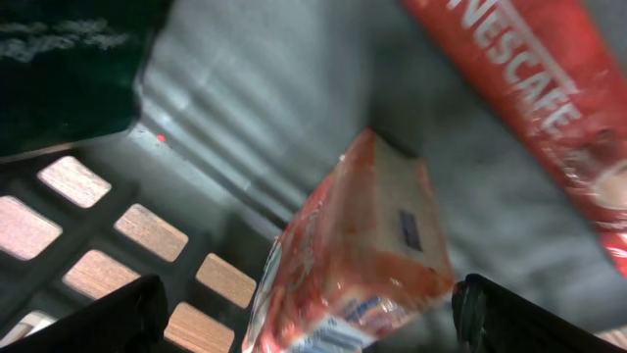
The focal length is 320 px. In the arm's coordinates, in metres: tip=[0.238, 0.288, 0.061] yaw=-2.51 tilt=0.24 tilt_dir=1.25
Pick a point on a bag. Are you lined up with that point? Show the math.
Bag: pixel (523, 45)
Going straight down, the gripper lands at: (311, 289)
Error right in the picture ≈ 0.046 m
Error up in the picture ≈ 0.065 m
Picture right, in the arm's axes = (cos(yaw), sin(yaw)) = (cos(-2.51), sin(-2.51)) = (-0.807, -0.590)
Picture up, in the arm's axes = (-sin(yaw), cos(yaw)) = (0.590, -0.807)
Move = error right × picture right + error up × picture up = 0.046 × (-0.807, -0.590) + 0.065 × (0.590, -0.807) = (0.001, -0.080) m
New position = tip + move = (0.238, 0.288) + (0.001, -0.080) = (0.239, 0.208) m
Length of the move = √(0.001² + (-0.080)²) = 0.080 m
Lined up (within 0.02 m)? 0.080 ≥ 0.02, so no
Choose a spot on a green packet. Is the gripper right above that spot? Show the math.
Green packet: pixel (74, 42)
Going straight down, the gripper lands at: (311, 289)
Error right in the picture ≈ -0.065 m
Error up in the picture ≈ 0.064 m
Picture right, in the arm's axes = (cos(yaw), sin(yaw)) = (cos(-2.51), sin(-2.51)) = (-0.807, -0.590)
Picture up, in the arm's axes = (-sin(yaw), cos(yaw)) = (0.590, -0.807)
Move = error right × picture right + error up × picture up = -0.065 × (-0.807, -0.590) + 0.064 × (0.590, -0.807) = (0.090, -0.013) m
New position = tip + move = (0.238, 0.288) + (0.090, -0.013) = (0.328, 0.275) m
Length of the move = √(0.090² + (-0.013)²) = 0.091 m
Lined up (within 0.02 m)? 0.091 ≥ 0.02, so no
